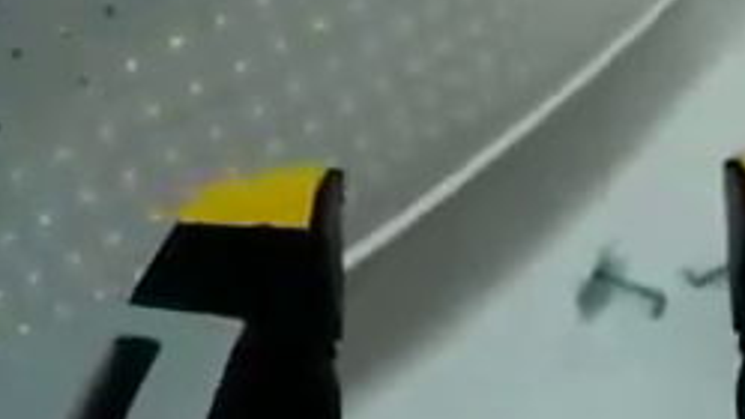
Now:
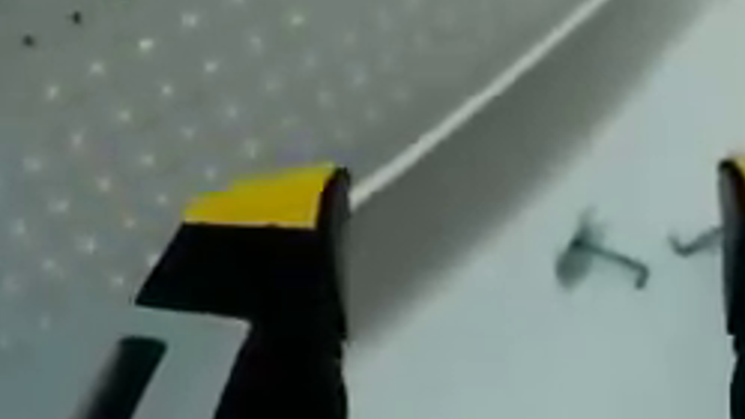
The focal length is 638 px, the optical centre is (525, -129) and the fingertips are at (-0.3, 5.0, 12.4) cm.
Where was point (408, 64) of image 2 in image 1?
[438, 102]
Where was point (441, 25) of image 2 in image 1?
[469, 68]
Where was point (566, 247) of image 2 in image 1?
[588, 278]
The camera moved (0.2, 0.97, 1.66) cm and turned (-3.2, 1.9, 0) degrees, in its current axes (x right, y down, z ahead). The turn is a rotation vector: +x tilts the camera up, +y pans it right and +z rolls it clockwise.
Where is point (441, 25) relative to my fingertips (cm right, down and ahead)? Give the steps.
Same point in image 1: (469, 68)
Lens distortion: small
Without the rotation = (469, 68) rotated by (3.2, -1.9, 0) degrees = (449, 30)
Disparity in x = 449 − 441 = 8 px, too small to triangulate
Estimated depth ≈ 38.4 cm
Right of the camera ≈ -5.2 cm
Down from the camera ≈ 9.5 cm
From the fingertips = (right, down, depth) − fingertips = (-5.2, 9.5, 38.4) − (-0.3, 5.0, 12.4) = (-4.9, 4.5, 26.0) cm
Would closing now pinch that exact spot? no
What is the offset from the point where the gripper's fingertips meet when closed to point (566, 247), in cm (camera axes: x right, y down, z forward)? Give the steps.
Same point in image 1: (588, 278)
Lens distortion: too large to triangulate
Estimated depth ≈ 28.4 cm
Right of the camera ≈ 2.1 cm
Down from the camera ≈ 19.1 cm
From the fingertips = (right, down, depth) − fingertips = (2.1, 19.1, 28.4) − (-0.3, 5.0, 12.4) = (2.4, 14.1, 16.0) cm
Would closing now pinch that exact spot? no
